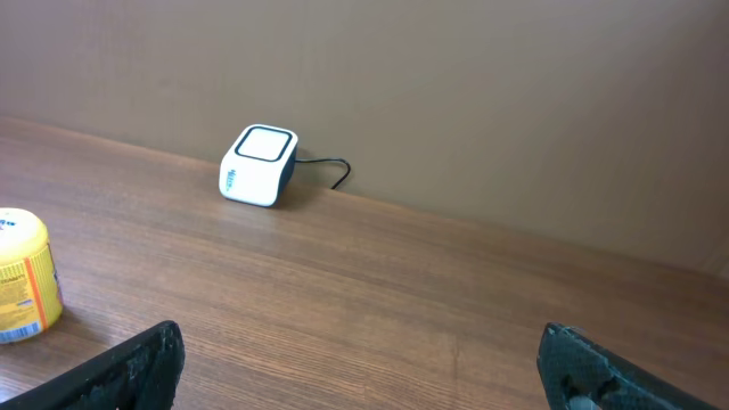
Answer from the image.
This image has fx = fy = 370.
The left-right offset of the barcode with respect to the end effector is 257 millimetres to the left.
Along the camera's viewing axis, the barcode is 278 millimetres out.
